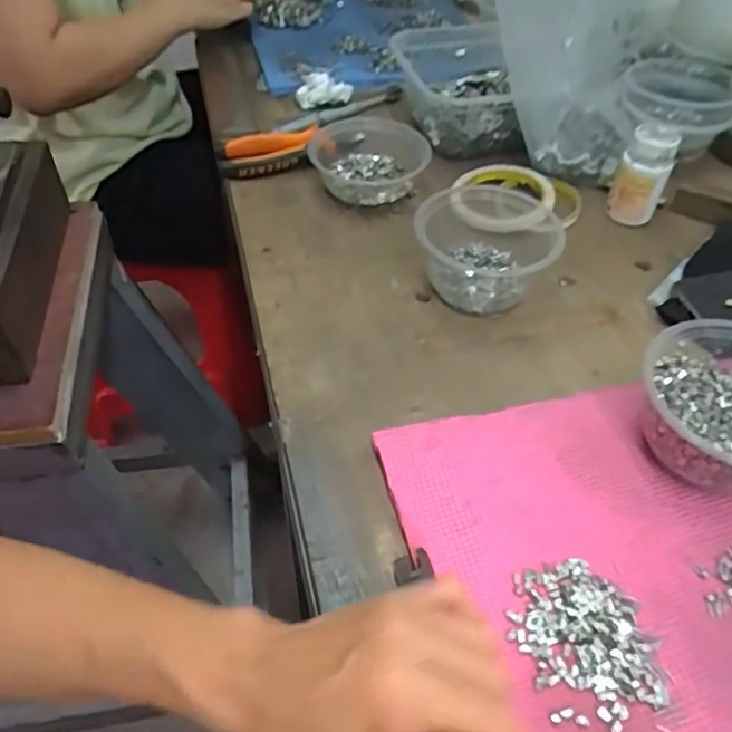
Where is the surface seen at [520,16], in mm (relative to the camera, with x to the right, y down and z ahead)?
(135, -306, 561)

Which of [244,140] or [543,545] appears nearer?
[543,545]

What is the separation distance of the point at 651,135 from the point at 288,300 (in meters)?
0.342

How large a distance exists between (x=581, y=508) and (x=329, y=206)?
1.173 feet

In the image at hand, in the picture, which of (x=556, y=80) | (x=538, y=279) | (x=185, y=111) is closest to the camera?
(x=538, y=279)

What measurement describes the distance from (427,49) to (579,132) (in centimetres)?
21.2

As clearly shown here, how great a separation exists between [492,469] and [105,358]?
1.856ft

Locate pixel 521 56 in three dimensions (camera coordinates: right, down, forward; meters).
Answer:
(0.141, -0.280, 0.580)

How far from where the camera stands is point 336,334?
1.622 ft

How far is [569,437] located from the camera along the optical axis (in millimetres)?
421

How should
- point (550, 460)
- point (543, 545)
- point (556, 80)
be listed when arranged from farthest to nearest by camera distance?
point (556, 80) > point (550, 460) > point (543, 545)

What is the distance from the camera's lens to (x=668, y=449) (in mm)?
386

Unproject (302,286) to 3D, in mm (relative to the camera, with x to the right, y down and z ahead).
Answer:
(-53, -68, 544)

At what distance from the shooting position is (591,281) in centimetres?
54.7

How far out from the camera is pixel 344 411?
44.8cm

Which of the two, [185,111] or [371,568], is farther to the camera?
[185,111]

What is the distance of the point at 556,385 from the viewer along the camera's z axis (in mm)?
471

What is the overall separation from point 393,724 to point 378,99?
642mm

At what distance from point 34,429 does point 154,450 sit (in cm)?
55.4

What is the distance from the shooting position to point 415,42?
70.3cm

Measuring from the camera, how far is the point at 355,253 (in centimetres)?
57.0

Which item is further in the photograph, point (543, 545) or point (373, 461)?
point (373, 461)

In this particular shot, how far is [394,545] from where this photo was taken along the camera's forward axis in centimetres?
38.8
